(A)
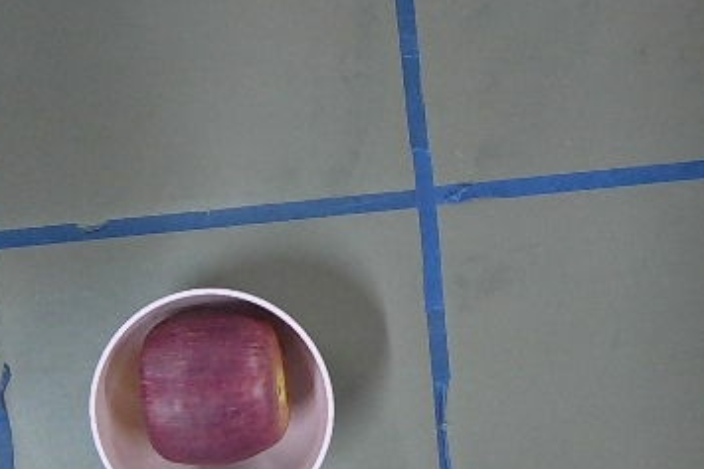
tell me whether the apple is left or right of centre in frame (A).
left
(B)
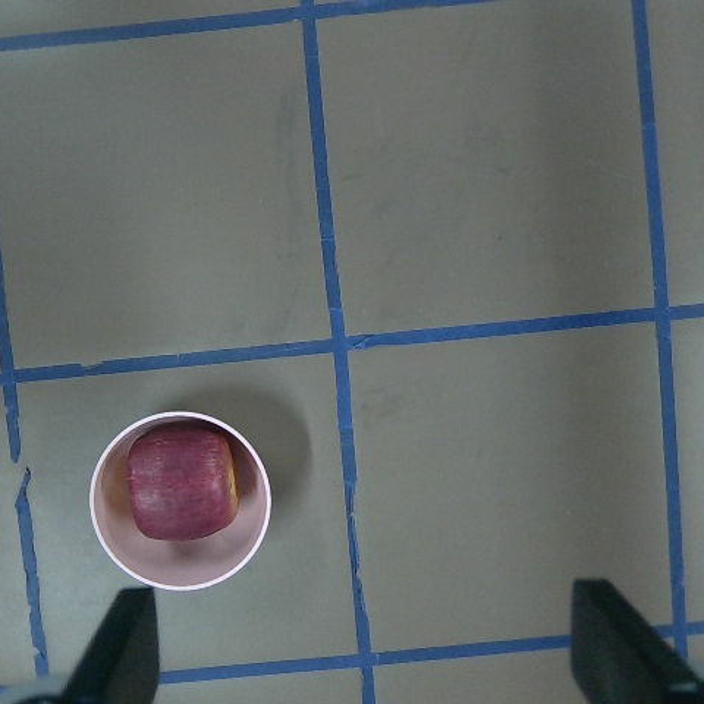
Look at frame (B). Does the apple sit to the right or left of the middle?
left
